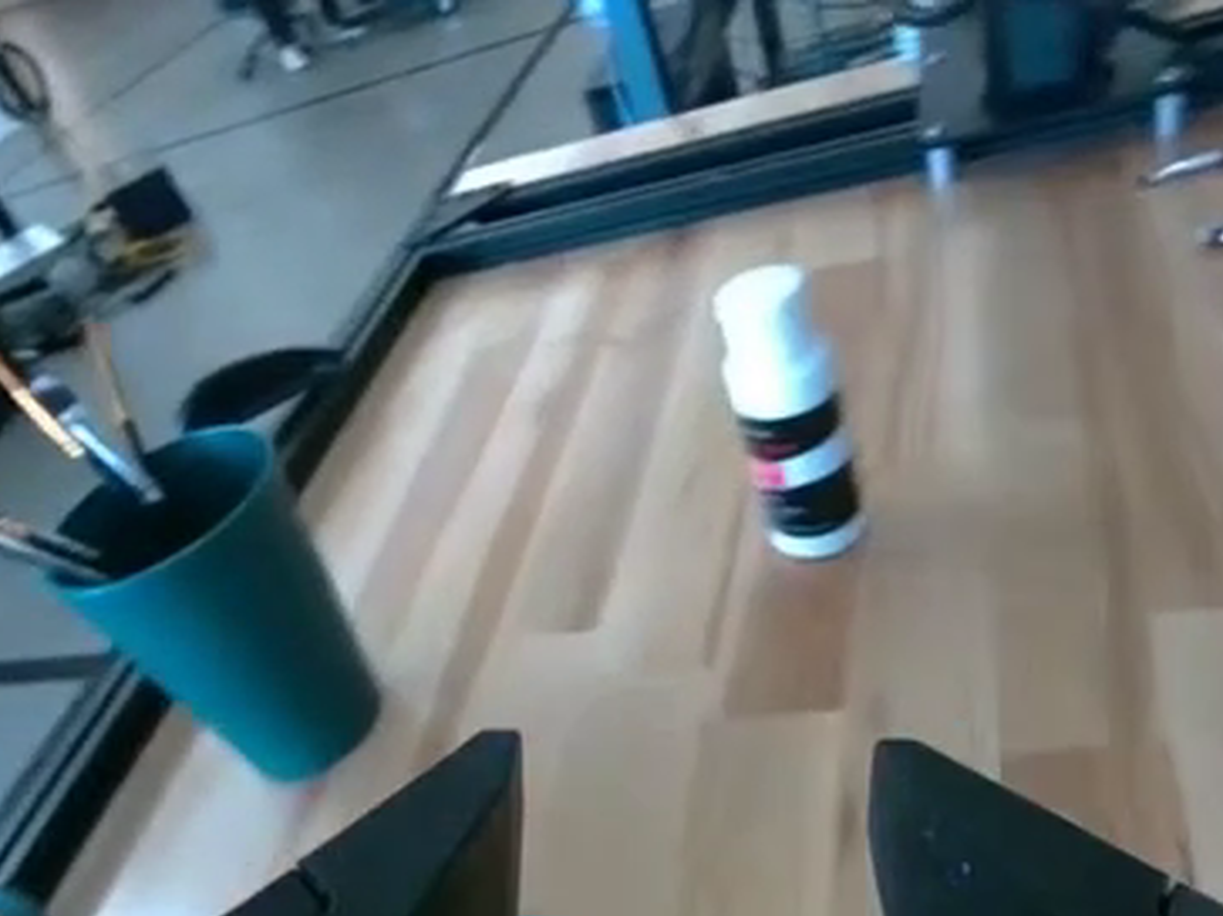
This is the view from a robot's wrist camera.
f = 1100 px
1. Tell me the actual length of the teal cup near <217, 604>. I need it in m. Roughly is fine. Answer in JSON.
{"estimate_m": 0.10}
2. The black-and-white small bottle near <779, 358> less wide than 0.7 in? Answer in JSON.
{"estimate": false}
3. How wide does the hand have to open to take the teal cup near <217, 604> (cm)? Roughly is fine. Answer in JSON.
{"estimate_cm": 7}
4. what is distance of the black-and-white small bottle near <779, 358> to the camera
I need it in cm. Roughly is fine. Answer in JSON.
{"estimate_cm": 33}
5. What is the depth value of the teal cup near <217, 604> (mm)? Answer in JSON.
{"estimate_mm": 329}
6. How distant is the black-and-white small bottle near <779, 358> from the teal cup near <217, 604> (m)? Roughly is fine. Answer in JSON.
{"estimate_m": 0.19}
